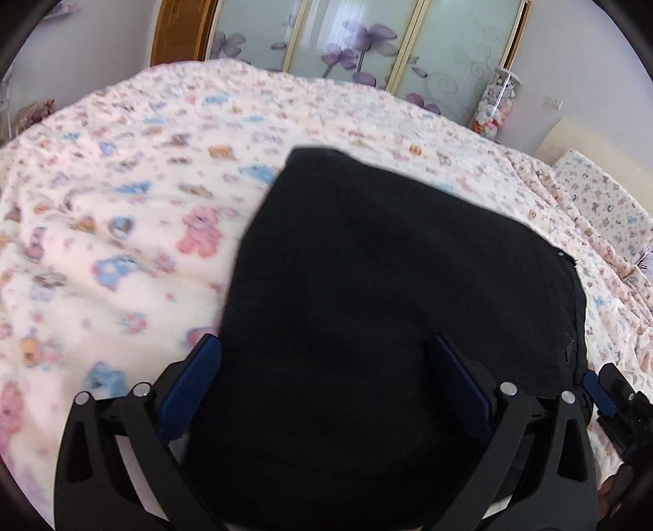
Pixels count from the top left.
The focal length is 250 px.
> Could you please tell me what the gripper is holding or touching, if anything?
A piece of black fabric
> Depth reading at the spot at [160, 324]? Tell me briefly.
Around 103 millimetres.
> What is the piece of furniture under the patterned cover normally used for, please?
Sleeping or resting
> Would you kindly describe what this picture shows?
A folded black cloth item lies on a bed with a white cover printed with colourful little animals, with black gripper jaws in front and flower-decorated glass panels in the background.
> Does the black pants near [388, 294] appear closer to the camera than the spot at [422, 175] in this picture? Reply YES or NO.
YES
